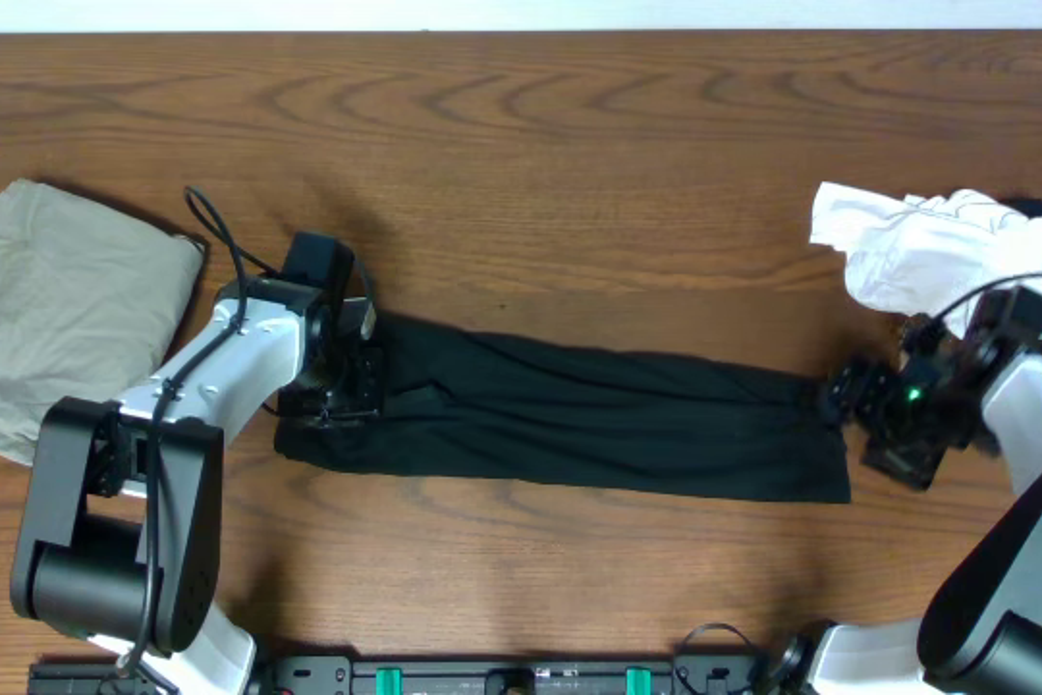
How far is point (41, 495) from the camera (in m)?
0.465
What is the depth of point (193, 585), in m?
0.481
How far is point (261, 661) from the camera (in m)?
0.717
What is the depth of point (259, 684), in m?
0.698
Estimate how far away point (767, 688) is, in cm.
73.1
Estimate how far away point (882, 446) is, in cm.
78.3
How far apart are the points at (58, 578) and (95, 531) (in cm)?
2.9
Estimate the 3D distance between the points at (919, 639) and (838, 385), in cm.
34.0
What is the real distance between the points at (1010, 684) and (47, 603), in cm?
49.9
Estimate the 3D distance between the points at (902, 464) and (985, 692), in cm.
36.0
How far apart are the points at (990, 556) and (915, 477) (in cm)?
34.4
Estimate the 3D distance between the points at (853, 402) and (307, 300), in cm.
48.4
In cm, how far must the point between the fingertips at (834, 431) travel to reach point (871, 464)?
4.5
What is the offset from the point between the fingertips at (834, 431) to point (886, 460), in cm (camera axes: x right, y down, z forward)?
1.0, 1.8, -8.7
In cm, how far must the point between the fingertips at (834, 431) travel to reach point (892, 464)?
9.1
